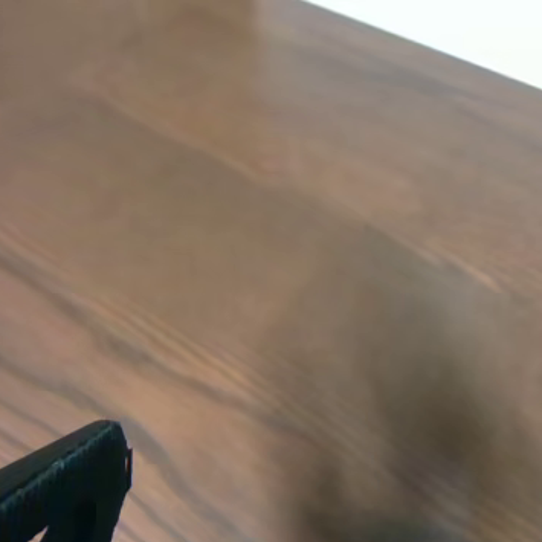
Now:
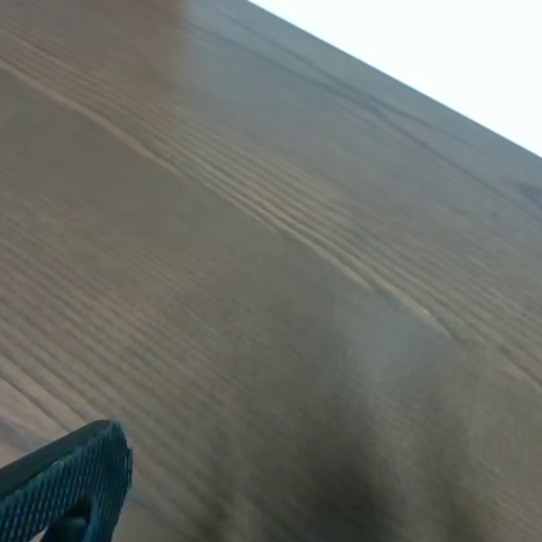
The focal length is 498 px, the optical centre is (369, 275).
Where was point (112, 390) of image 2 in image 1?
[265, 360]
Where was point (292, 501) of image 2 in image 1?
[394, 427]
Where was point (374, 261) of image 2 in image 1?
[442, 240]
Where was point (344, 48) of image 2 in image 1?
[400, 32]
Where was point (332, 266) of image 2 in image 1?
[407, 249]
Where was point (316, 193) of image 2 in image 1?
[389, 185]
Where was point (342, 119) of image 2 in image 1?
[405, 109]
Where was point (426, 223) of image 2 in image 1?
[485, 198]
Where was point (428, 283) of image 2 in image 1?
[488, 253]
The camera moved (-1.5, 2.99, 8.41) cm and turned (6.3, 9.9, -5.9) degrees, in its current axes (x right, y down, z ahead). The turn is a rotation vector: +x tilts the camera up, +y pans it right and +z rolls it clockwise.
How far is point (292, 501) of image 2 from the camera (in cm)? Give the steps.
Same point in image 1: (394, 427)
Lens distortion: small
Corrected for the turn = (394, 427) rotated by (-6.3, -9.9, 5.9) degrees = (287, 488)
Parallax in y = 488 − 501 = -13 px
Pixels from centre = 488 − 275 = 213 px
Depth = (focal length × move down − pixels from centre × move ahead) ÷ parallax = (498 × 2.99 − 213 × 8.41) ÷ (-13) = (1489.02 − 1791.33) ÷ (-13) = -302.31 ÷ (-13) = 23.3 cm
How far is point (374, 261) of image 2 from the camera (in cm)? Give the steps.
Same point in image 1: (442, 240)
Lens distortion: small
Corrected for the turn = (442, 240) rotated by (-6.3, -9.9, 5.9) degrees = (356, 298)
Parallax in y = 298 − 261 = 37 px
Pixels from centre = 298 − 275 = 23 px
Depth = (focal length × move down − pixels from centre × move ahead) ÷ parallax = (498 × 2.99 − 23 × 8.41) ÷ 37 = (1489.02 − 193.43) ÷ 37 = 1295.59 ÷ 37 = 35.0 cm
